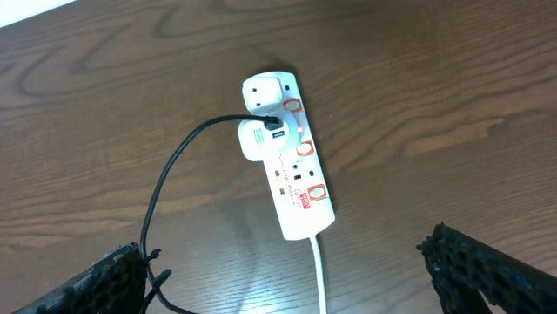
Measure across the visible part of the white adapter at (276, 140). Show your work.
Actual size ≈ 20.4 cm
Endpoints: (257, 75), (305, 237)
Size in pixels = √((305 - 257)² + (237 - 75)²) = 169 px
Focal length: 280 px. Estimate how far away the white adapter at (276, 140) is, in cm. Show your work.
Depth = focal length · actual size / size in pixels = 280 · 20.4 / 169 = 33.8 cm
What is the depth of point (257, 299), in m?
0.36
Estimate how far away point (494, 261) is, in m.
0.07
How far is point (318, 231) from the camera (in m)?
0.33
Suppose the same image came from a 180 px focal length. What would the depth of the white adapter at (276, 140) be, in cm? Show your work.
Depth = focal length · actual size / size in pixels = 180 · 20.4 / 169 = 21.7 cm
